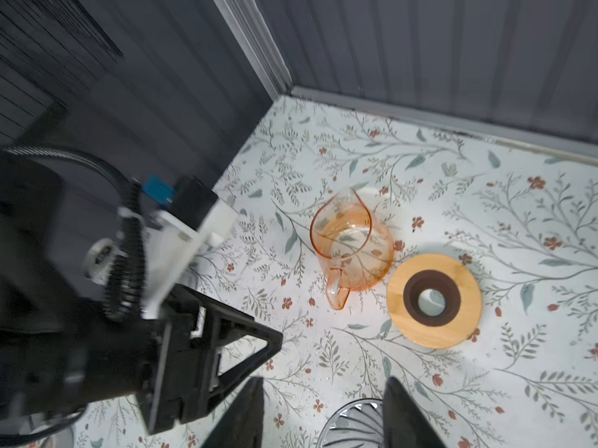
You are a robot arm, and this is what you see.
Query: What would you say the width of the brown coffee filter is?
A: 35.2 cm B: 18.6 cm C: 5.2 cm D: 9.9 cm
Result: D
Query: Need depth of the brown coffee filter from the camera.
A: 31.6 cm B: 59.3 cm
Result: A
